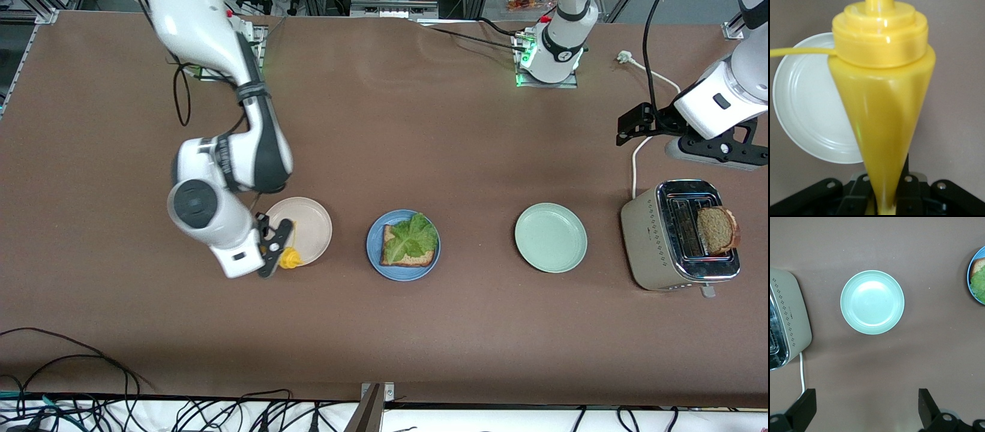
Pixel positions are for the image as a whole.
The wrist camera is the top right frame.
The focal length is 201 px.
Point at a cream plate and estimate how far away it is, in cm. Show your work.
Location: (802, 111)
Opposite edges: (791, 55), (827, 161)
Apparent size = sqrt((827 - 791)^2 + (161 - 55)^2) = 112 px
True size: about 17.0 cm
Distance from the camera = focal length * true size / apparent size = 201 * 17.0 / 112 = 30.5 cm
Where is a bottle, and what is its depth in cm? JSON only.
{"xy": [880, 91], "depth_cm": 7.2}
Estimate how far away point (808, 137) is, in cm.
31.7
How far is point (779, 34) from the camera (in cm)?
29.8
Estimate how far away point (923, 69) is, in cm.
10.5
